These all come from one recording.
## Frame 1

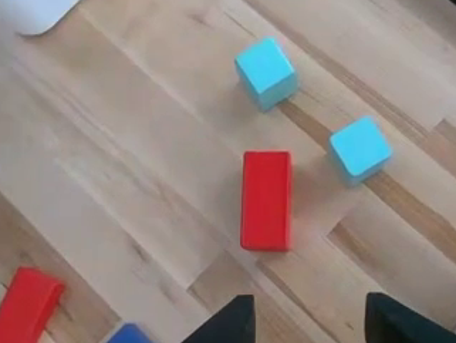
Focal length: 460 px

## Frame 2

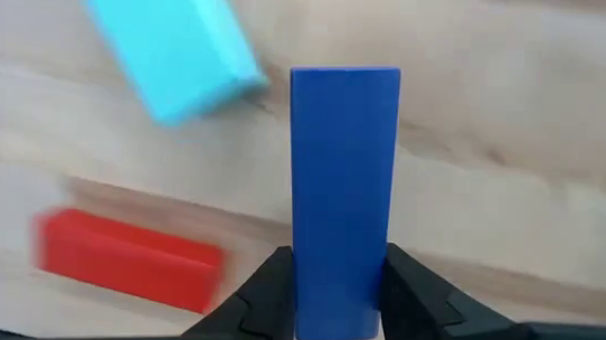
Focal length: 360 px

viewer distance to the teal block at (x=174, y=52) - 9.9 centimetres.
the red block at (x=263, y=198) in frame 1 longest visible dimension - 6.4 centimetres.
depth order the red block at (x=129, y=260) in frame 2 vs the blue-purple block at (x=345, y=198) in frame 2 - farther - The red block.
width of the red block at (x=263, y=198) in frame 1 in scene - 3.0 centimetres.
